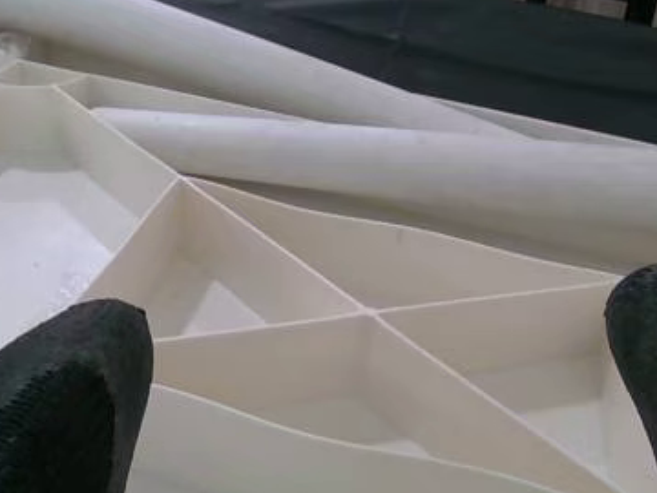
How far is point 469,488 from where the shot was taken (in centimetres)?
19.0

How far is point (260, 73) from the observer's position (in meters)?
0.355

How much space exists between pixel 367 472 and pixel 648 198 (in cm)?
16.7

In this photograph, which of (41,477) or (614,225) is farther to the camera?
(614,225)

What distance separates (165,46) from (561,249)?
208 millimetres

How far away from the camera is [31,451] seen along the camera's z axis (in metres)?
0.069

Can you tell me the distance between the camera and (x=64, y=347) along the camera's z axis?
0.269 ft

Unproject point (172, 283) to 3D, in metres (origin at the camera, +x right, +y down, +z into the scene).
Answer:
(-0.058, 0.014, 0.281)

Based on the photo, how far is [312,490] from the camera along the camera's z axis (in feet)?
0.662

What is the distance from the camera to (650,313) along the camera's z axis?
3.61 inches

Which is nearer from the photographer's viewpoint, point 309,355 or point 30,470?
point 30,470

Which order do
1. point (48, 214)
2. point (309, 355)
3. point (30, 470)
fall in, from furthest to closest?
point (48, 214), point (309, 355), point (30, 470)

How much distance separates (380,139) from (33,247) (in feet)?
0.486

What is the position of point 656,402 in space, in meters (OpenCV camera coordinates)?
(0.039, 0.019, 0.090)

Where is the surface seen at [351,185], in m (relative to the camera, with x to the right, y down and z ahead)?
(0.010, -0.025, 0.311)

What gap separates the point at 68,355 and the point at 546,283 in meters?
0.219

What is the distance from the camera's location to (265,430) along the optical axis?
0.648 ft

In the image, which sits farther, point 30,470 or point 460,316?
point 460,316

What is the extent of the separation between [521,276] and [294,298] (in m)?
0.083

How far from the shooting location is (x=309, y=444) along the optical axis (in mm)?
195

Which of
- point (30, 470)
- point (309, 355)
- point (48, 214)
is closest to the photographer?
point (30, 470)

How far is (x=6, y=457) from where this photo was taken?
0.066 meters

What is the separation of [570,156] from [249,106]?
0.153 meters
